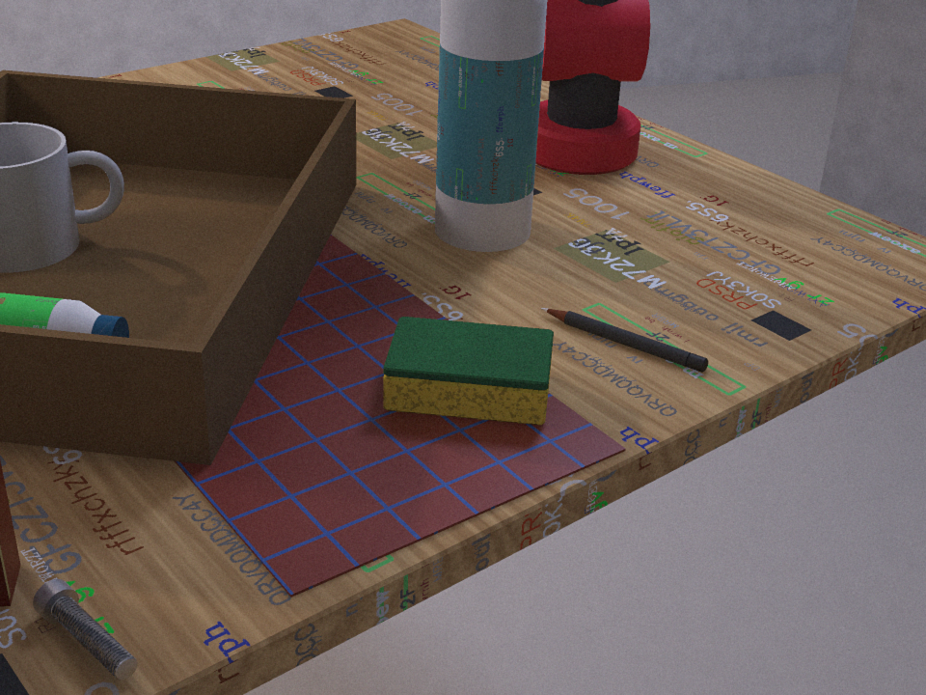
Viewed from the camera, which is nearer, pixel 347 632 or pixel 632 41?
pixel 347 632

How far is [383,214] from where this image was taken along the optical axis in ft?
3.274

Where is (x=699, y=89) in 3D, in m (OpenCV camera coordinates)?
(0.704, -0.767, 3.677)

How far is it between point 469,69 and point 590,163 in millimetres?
226

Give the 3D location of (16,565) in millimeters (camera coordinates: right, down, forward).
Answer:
(-223, 109, 618)

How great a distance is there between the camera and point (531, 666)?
166.3 centimetres

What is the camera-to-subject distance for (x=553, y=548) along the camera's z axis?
1.871 metres

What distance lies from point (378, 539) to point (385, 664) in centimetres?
105.6

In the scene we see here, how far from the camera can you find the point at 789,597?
179.9 cm

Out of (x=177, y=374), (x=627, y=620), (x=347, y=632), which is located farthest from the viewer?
(x=627, y=620)

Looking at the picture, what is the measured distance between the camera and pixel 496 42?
86.4 cm

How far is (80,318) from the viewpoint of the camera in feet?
2.472

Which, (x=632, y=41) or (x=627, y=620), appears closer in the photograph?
(x=632, y=41)

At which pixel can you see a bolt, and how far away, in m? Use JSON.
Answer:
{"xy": [83, 626], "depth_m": 0.574}

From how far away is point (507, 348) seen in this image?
76.2cm

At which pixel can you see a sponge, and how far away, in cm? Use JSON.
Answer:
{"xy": [469, 370], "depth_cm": 74.0}

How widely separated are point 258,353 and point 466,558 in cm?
20.7

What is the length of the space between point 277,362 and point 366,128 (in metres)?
0.418

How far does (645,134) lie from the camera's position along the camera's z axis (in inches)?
46.06
